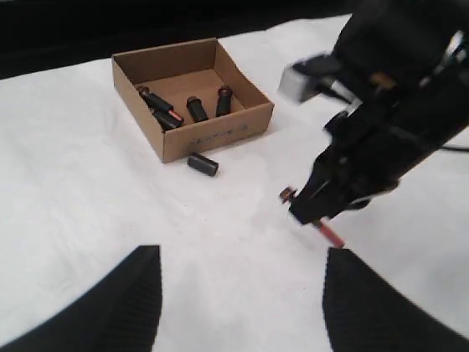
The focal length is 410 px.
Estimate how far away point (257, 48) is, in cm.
66.3
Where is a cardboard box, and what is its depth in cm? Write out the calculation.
Location: (224, 135)
Edge pixels: (131, 112), (245, 77)
Size in pixels = √((245 − 131)² + (112 − 77)²) = 119 px
Real size ≈ 15.5 cm
Distance from the camera = focal length × real size / size in pixels = 410 × 15.5 / 119 = 53.4 cm
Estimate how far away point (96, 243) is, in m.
0.400
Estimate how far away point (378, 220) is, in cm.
48.3
